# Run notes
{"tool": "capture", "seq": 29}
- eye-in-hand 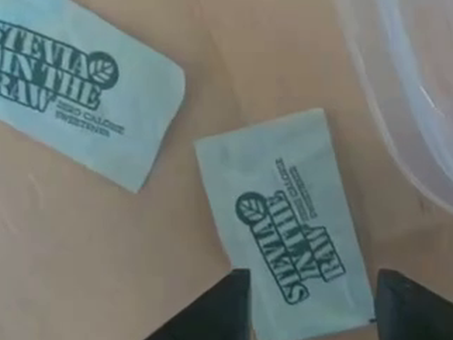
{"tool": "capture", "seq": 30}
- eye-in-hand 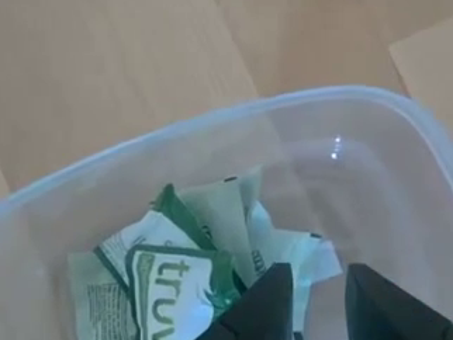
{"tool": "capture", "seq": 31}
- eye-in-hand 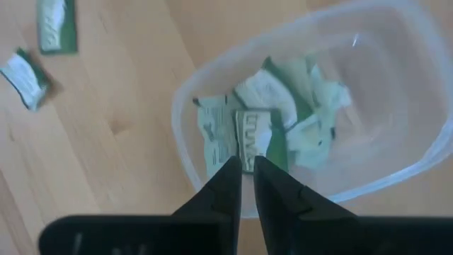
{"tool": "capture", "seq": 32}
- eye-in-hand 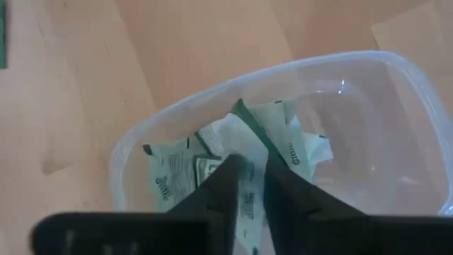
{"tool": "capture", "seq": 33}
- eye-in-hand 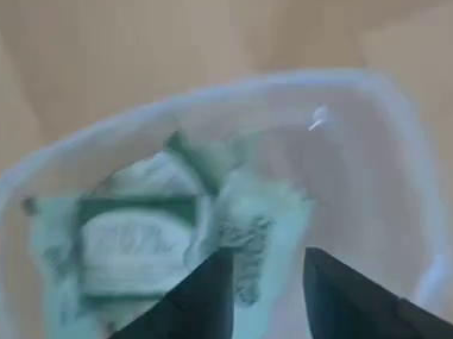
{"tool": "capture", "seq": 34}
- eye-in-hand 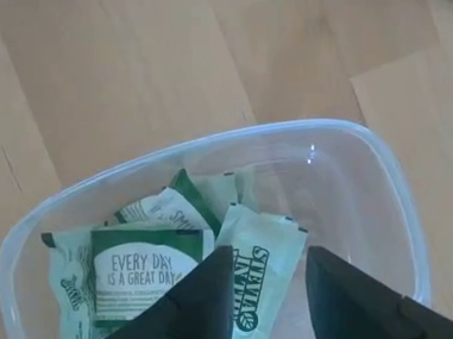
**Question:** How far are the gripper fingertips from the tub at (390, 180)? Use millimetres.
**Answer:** 60mm

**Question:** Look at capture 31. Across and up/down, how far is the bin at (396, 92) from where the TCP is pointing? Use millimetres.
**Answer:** 104mm to the right; 24mm up

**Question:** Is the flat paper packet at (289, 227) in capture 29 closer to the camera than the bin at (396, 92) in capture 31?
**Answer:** yes

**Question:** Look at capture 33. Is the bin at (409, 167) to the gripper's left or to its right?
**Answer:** right

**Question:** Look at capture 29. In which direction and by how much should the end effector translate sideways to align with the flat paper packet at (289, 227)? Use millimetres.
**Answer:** 7mm to the left

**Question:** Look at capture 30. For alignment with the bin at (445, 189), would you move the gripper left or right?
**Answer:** right

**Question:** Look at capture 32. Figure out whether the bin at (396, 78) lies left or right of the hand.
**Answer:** right

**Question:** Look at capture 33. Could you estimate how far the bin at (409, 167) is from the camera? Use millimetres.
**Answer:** 169mm

